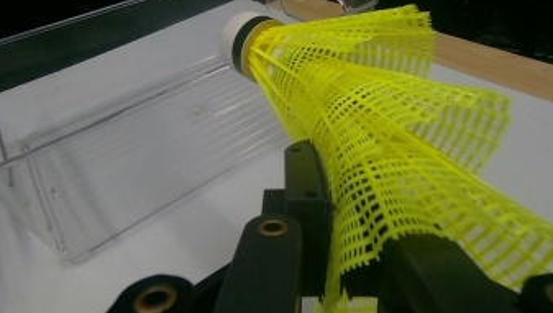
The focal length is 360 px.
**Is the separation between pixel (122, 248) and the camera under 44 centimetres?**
Yes

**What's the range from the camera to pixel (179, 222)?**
22.4 centimetres

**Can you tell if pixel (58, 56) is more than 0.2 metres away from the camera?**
Yes

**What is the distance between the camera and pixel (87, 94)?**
32.6 centimetres

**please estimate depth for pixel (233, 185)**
24.0 centimetres

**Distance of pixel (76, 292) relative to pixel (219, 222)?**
8.3 centimetres

